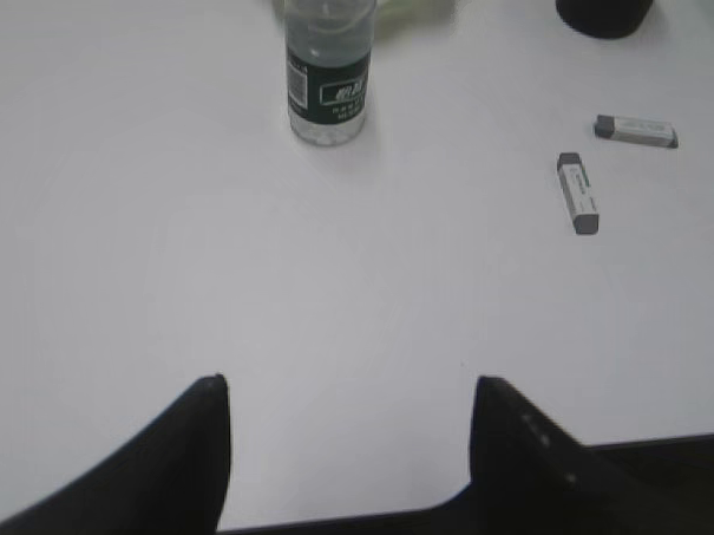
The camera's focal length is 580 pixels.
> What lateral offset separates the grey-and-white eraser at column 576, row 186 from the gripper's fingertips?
right by 16.9 centimetres
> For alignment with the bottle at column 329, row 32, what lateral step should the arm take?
left by 0.9 centimetres
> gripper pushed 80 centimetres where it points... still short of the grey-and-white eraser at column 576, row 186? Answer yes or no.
no
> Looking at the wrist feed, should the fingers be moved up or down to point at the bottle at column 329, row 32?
up
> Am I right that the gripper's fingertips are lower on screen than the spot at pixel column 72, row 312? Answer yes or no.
yes
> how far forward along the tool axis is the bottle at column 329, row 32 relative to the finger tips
28.9 centimetres
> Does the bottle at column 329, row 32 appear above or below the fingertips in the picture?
above
